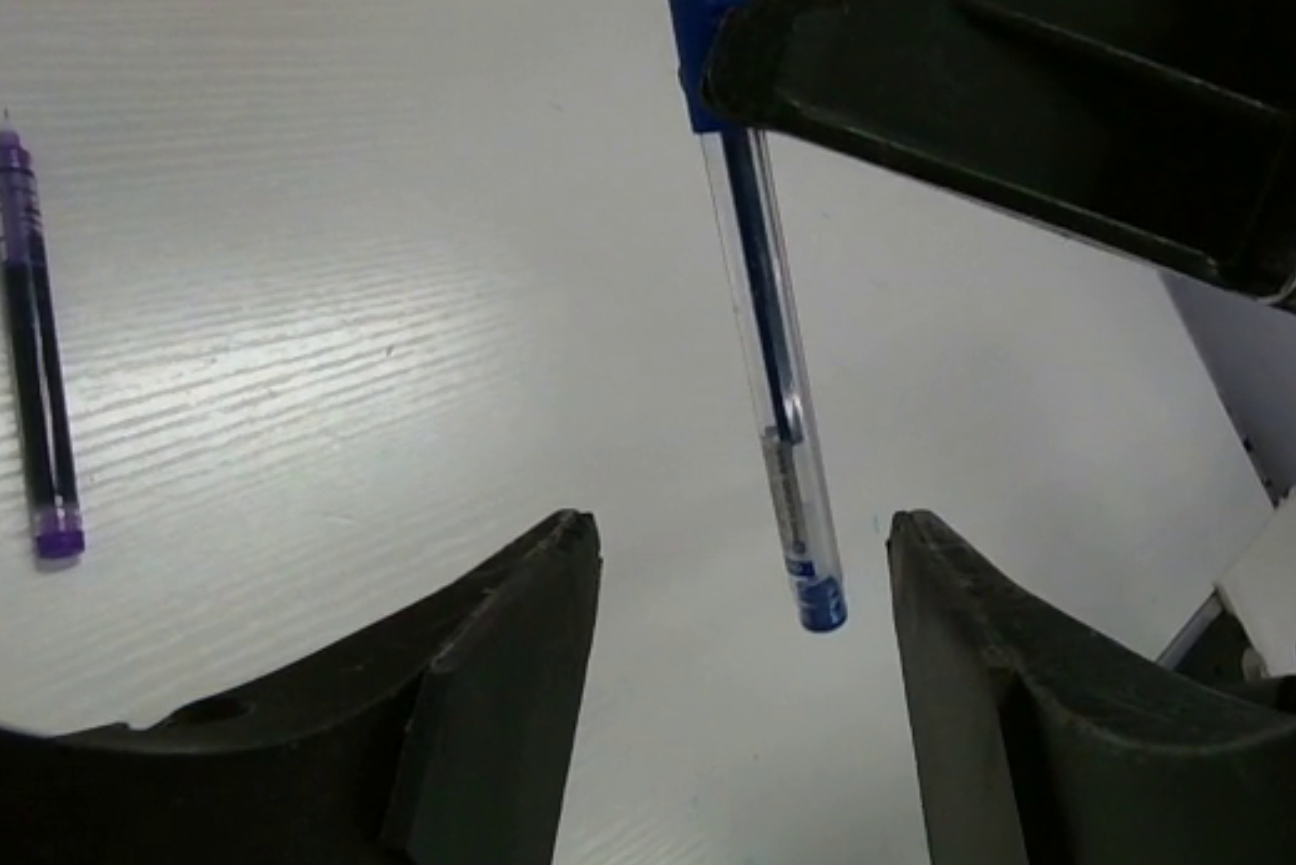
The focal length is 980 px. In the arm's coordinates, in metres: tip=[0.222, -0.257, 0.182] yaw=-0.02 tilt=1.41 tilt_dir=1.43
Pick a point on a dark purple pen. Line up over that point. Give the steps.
Dark purple pen: pixel (31, 345)
Going straight down, the gripper lands at: (384, 706)
Gap right in the picture: about -0.105 m
Gap up in the picture: about 0.075 m
Picture right, in the arm's axes = (cos(yaw), sin(yaw)) = (cos(-0.02), sin(-0.02)) = (1.000, -0.020)
Picture up, in the arm's axes = (-sin(yaw), cos(yaw)) = (0.020, 1.000)
Move = gap right * picture right + gap up * picture up = -0.105 * (1.000, -0.020) + 0.075 * (0.020, 1.000) = (-0.103, 0.077) m
New position = tip + move = (0.222, -0.257) + (-0.103, 0.077) = (0.119, -0.180) m
Length of the move = sqrt((-0.103)^2 + 0.077^2) = 0.129 m
Already lined up (within 0.02 m)? 0.129 >= 0.02, so no
